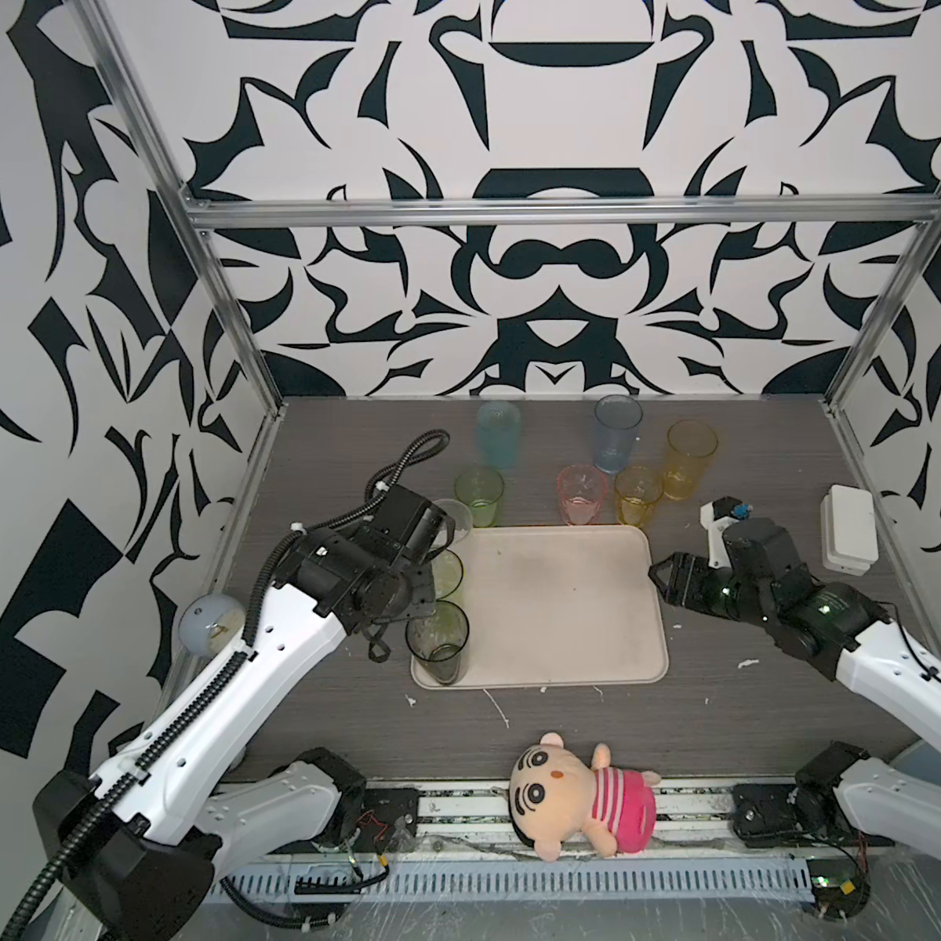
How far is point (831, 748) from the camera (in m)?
0.703
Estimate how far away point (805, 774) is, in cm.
68.0
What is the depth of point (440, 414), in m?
1.268
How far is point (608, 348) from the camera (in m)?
1.199
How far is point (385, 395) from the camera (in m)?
1.279
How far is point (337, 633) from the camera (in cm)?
48.7
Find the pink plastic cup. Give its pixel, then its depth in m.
(582, 489), 0.987 m
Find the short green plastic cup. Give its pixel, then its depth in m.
(481, 489), 1.046 m
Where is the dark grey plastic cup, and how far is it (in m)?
(438, 641), 0.875 m
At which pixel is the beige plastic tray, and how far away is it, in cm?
(548, 608), 94.8 cm
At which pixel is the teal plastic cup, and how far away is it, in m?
(498, 420), 1.101 m
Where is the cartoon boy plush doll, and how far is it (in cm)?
(558, 797), 70.5 cm
